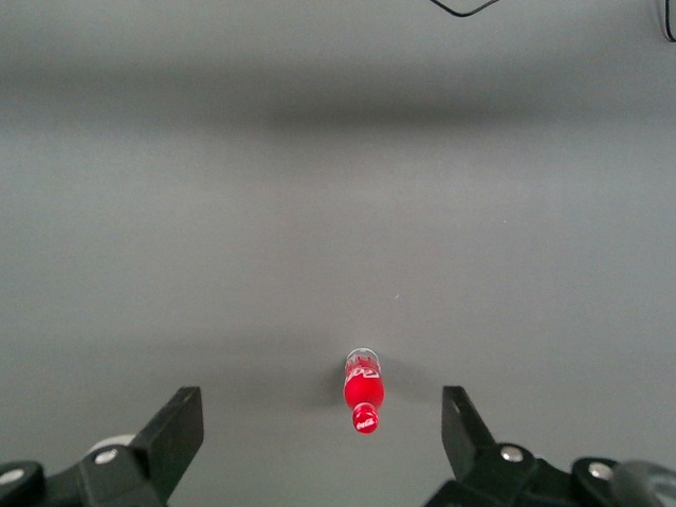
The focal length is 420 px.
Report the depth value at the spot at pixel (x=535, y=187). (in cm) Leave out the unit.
61.5

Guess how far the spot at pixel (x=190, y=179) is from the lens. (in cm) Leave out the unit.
62.5

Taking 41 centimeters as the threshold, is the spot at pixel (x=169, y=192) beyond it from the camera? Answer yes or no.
Yes.

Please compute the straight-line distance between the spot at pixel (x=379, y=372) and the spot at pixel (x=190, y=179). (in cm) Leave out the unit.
39.2

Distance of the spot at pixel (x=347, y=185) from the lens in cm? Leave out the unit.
62.4

